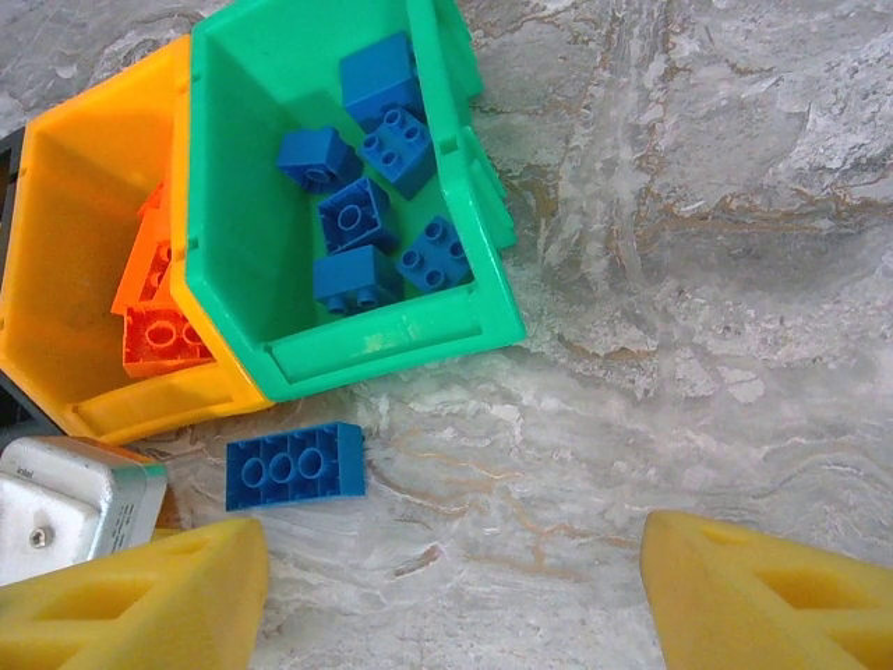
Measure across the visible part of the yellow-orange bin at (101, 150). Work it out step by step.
Physical span: about 18.3 cm
Opposite edges: (72, 99), (146, 434)
Apparent span = sqrt((146 - 72)^2 + (434 - 99)^2) = 343 px
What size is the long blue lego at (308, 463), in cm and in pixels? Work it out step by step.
Physical span: about 6.7 cm
Opposite edges: (226, 473), (363, 457)
Apparent span = sqrt((363 - 226)^2 + (473 - 457)^2) = 138 px
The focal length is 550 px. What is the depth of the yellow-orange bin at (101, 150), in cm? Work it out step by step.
Depth = focal length * physical span / apparent span = 550 * 18.3 / 343 = 29.3 cm
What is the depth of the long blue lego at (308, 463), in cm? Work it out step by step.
Depth = focal length * physical span / apparent span = 550 * 6.7 / 138 = 26.7 cm
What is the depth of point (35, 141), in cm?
29.3
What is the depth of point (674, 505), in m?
0.200
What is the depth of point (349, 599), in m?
0.240
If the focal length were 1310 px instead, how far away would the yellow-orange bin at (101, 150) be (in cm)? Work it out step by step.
Depth = focal length * physical span / apparent span = 1310 * 18.3 / 343 = 69.9 cm
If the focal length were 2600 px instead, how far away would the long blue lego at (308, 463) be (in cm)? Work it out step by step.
Depth = focal length * physical span / apparent span = 2600 * 6.7 / 138 = 126.2 cm
